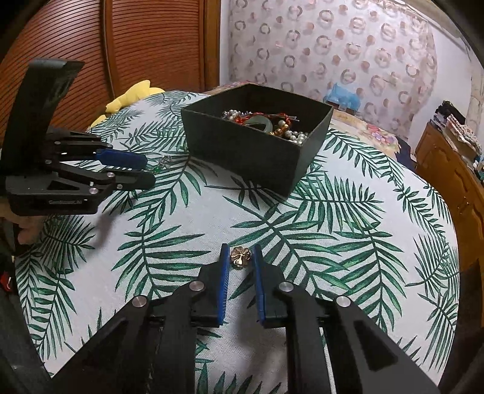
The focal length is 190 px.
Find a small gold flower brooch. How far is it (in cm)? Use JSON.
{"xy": [240, 257], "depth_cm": 12.5}
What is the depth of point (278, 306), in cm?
6.8
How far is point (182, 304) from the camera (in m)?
0.065
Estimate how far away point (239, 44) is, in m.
1.572
